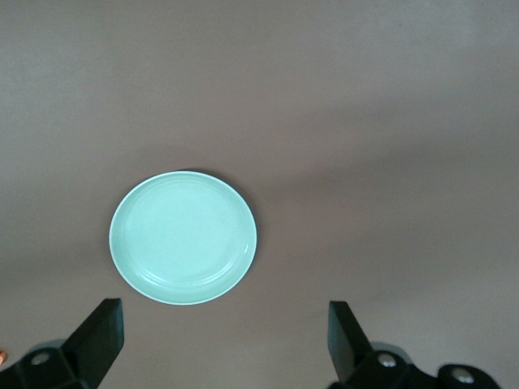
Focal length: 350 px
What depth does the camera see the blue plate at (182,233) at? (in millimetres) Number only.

496

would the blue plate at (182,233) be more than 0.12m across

Yes.

